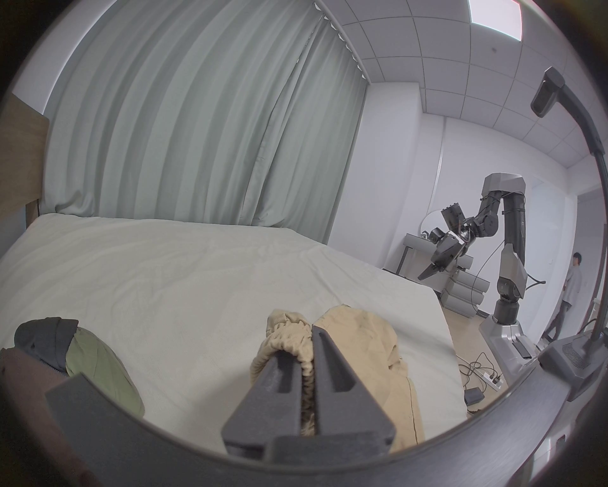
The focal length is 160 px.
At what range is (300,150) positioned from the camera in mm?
1439

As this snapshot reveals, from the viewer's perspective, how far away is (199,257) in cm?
52.8

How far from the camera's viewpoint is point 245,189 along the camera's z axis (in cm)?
120.6

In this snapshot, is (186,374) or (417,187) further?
(417,187)

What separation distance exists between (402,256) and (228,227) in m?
2.321

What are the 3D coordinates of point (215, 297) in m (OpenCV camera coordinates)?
(-0.217, 0.132, 0.364)

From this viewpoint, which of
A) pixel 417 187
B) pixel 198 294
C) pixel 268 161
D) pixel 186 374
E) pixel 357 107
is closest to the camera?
pixel 186 374

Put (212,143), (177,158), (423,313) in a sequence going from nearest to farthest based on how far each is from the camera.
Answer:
1. (423,313)
2. (177,158)
3. (212,143)

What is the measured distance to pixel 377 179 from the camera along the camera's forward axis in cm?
192.3

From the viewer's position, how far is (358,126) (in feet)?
6.421

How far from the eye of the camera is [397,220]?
2.191 m

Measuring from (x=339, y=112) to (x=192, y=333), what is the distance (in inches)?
89.84

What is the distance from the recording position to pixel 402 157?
1.743m

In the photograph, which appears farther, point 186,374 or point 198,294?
point 198,294

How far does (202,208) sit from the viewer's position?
1.001m

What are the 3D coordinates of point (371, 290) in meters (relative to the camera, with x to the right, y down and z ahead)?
(0.299, 0.205, 0.682)

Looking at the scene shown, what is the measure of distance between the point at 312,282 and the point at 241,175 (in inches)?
39.31

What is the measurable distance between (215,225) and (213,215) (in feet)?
0.389

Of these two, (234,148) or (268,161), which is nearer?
(234,148)

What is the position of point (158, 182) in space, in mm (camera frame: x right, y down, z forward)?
(-849, -357, 730)

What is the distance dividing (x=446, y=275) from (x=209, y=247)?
287.4 cm

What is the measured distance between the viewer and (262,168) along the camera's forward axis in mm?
1199

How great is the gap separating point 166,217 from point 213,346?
979mm
